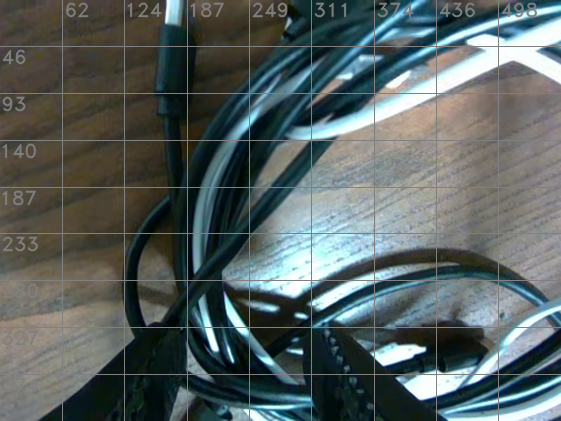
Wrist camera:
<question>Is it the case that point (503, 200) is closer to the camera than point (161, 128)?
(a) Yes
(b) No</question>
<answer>b</answer>
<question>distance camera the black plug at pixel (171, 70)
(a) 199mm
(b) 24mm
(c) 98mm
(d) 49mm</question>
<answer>c</answer>
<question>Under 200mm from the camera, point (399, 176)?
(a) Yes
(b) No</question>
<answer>a</answer>
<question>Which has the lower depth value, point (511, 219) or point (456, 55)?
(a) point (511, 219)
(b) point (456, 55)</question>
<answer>b</answer>
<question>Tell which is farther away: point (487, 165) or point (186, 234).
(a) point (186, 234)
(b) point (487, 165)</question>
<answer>b</answer>
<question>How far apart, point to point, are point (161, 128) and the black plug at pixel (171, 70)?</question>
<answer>19mm</answer>
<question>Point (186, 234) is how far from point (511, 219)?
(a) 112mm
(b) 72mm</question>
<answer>a</answer>
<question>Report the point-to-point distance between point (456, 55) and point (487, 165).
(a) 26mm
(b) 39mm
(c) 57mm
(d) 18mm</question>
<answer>b</answer>
